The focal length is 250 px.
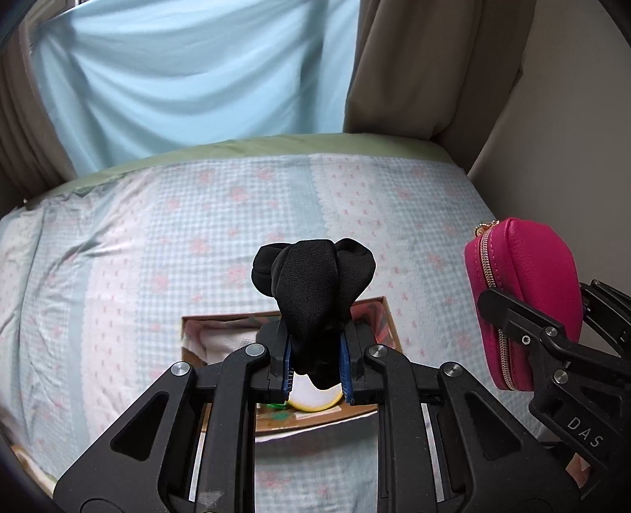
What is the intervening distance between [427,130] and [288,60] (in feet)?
1.81

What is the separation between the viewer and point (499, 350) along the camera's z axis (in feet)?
0.33

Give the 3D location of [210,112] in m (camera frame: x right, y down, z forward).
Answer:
(-0.400, -0.538, 0.751)

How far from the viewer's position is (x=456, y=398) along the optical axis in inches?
2.11

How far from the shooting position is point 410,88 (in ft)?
1.92

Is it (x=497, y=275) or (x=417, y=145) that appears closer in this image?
(x=497, y=275)

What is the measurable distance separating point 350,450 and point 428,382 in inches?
15.56

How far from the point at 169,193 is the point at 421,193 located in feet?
2.25

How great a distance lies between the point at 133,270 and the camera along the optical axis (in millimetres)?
443

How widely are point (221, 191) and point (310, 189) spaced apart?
0.23 meters

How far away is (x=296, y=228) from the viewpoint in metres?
0.53

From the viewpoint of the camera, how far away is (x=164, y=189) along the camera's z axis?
556mm

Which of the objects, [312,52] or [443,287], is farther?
[312,52]

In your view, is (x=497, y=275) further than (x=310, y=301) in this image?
Yes

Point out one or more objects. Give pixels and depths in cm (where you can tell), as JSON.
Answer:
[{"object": "open cardboard box", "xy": [387, 321], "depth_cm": 36.1}, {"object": "pouch", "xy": [528, 297]}, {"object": "black rolled sock", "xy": [315, 285], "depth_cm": 8.2}]

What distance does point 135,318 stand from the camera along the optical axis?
15.54 inches

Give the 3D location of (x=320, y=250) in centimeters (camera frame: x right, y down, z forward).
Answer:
(0.2, -0.2, 8.8)

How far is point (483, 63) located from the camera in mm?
468
